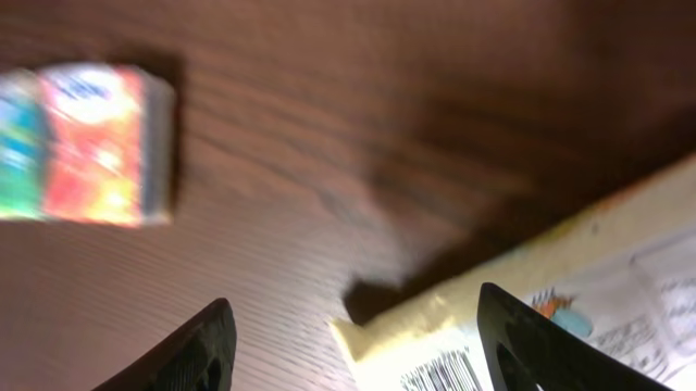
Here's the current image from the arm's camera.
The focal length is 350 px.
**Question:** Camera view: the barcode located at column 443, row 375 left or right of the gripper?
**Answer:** From what I can see, right.

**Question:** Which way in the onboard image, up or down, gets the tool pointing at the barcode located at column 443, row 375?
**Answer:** Go down.

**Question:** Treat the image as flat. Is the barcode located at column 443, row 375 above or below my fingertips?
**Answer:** In the image, the barcode located at column 443, row 375 is below the fingertips.

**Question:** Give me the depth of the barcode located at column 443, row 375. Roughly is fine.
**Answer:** Close to 5 in.

